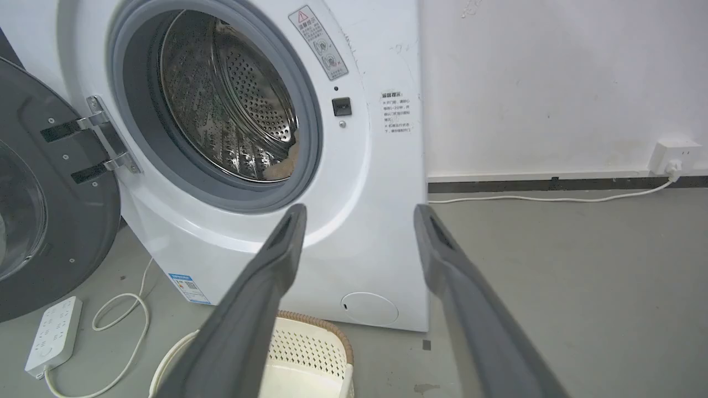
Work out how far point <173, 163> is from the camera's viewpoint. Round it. 48 cm
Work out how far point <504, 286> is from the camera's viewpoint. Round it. 62 cm
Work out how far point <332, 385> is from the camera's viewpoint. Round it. 50 cm
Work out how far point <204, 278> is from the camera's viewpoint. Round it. 61 cm
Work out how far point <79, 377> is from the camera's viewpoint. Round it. 59 cm
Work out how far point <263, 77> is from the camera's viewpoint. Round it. 69 cm
